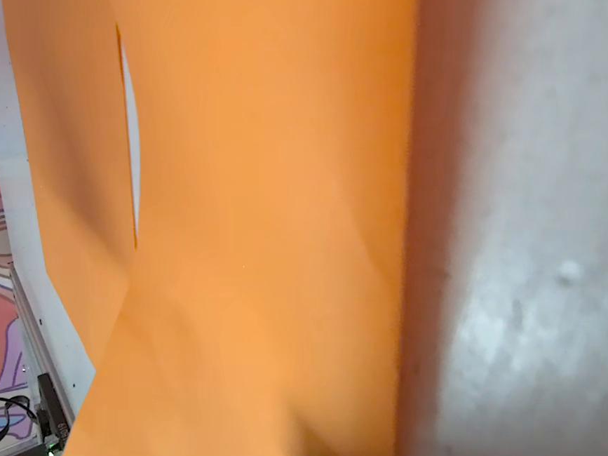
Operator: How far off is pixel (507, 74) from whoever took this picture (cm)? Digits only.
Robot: 5.0
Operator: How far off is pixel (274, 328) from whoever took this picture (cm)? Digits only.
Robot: 9.8
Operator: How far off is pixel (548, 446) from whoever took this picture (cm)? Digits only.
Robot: 5.7
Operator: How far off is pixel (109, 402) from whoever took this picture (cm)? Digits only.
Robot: 15.8
